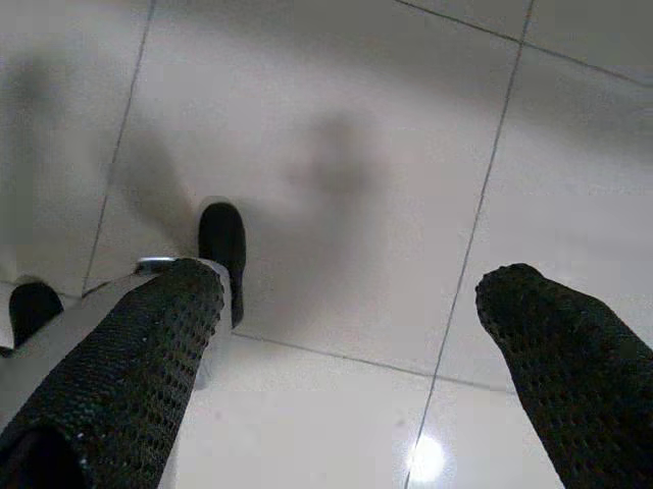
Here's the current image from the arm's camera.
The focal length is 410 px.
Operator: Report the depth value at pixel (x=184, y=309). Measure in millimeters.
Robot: 82 mm.
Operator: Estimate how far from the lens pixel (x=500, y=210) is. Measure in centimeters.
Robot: 62.6 cm.
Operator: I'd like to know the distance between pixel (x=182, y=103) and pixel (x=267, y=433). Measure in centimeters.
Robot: 49.6 cm.
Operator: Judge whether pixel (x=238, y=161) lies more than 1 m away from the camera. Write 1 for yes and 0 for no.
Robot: 0
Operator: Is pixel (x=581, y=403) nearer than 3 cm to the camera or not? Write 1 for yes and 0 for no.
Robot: 0
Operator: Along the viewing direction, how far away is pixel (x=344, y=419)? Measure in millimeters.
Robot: 641 mm.
